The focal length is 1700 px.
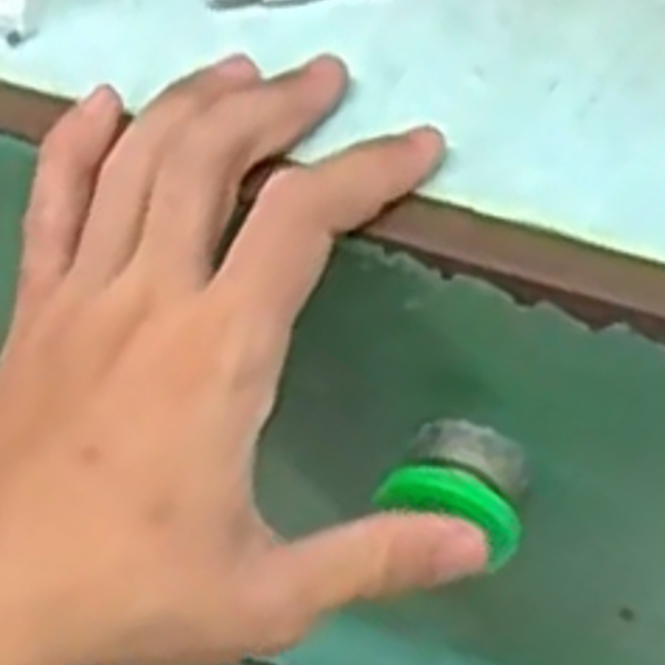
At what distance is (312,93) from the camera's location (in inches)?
17.16

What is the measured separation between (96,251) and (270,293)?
0.156ft

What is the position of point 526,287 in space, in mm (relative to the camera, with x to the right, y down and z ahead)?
(46, -11, 414)

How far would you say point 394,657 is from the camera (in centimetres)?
55.1

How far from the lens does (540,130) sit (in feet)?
1.441

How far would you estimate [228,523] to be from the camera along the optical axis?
397mm

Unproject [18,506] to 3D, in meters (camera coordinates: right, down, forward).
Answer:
(-0.072, 0.040, 0.386)

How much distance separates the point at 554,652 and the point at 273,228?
18.9 cm

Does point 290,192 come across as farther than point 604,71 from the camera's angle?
No

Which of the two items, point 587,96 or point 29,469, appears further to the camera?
point 587,96

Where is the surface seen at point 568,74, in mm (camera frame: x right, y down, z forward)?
(61, -67, 454)

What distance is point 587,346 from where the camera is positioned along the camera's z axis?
0.417 m

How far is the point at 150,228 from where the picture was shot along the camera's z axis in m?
0.413

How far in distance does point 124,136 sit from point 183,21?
0.054 m

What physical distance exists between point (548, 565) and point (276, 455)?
0.088 meters

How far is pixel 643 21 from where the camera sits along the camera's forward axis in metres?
0.465

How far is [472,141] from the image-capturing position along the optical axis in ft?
1.422

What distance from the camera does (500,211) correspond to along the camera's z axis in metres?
0.419

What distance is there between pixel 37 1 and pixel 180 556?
17.0 cm

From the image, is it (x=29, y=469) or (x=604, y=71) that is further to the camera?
(x=604, y=71)

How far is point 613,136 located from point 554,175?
0.073 feet
